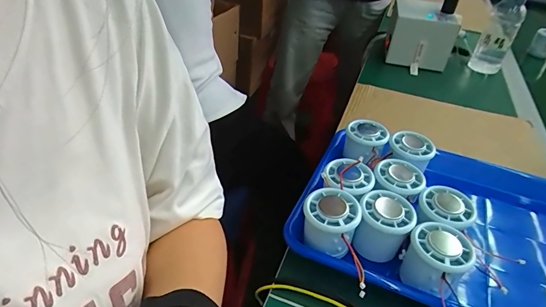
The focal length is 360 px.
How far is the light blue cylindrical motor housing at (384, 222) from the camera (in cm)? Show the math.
Edges: (382, 189), (382, 263)
Actual span: about 7.8 cm
Span in pixels = 263 - 189 = 74 px
Distance from the camera = focal length * actual span / span in pixels = 360 * 7.8 / 74 = 37.9 cm
